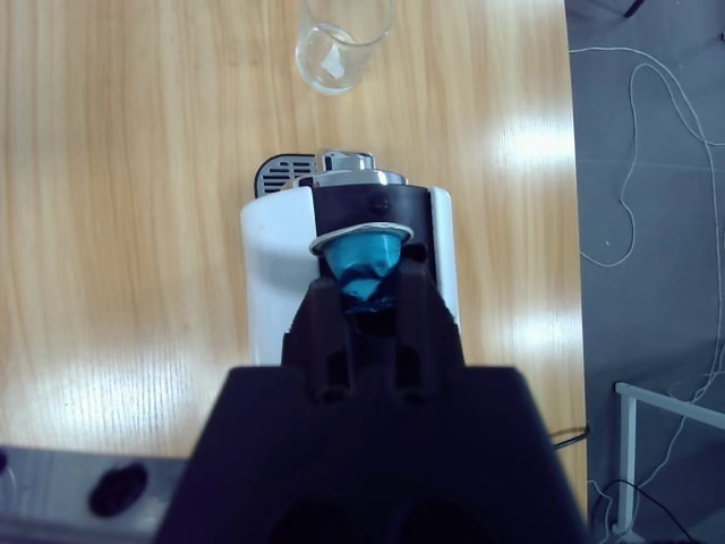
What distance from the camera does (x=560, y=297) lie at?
17.68 inches

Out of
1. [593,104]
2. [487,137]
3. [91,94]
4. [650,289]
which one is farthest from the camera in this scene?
[650,289]

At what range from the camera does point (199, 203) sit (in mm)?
303

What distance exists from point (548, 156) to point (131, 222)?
0.473 meters

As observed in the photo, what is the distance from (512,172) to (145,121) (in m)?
0.391

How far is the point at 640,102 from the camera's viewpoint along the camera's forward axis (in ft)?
4.932

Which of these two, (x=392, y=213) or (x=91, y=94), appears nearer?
(x=392, y=213)

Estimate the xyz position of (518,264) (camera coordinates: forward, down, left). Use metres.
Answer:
(0.424, -0.030, -0.184)

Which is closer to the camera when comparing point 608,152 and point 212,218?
point 212,218

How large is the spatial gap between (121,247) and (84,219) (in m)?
0.035

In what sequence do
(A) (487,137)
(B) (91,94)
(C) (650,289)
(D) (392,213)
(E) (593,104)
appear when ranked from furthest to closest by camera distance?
(C) (650,289), (E) (593,104), (A) (487,137), (B) (91,94), (D) (392,213)

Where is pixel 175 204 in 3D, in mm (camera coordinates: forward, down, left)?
(296, -74, 174)

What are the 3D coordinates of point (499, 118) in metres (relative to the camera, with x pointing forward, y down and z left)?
(0.408, -0.206, -0.154)

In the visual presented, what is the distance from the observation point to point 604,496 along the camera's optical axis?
5.022 feet

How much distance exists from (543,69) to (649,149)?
5.190 ft

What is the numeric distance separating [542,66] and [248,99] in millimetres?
368

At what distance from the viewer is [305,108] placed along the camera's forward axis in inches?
13.02

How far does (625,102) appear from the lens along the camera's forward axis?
1.474 metres

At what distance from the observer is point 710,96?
1687 mm

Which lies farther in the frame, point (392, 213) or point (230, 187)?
point (230, 187)

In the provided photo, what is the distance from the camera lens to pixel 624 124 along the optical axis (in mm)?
1476

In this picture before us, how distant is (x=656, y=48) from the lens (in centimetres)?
152.8

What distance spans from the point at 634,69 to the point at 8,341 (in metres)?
2.184
